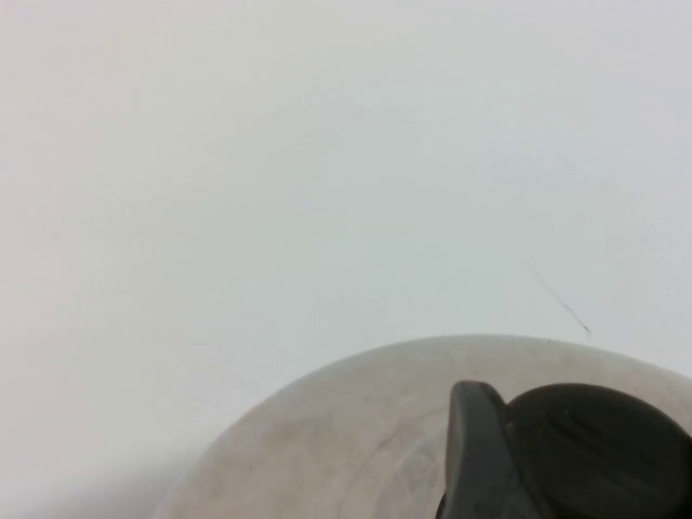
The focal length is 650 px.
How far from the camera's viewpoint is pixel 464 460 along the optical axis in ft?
0.277

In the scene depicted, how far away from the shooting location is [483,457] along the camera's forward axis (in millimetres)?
85

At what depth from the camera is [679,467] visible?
0.359 ft

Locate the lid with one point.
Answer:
(346, 443)

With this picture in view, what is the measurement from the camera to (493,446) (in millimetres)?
88

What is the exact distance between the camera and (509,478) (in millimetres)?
80
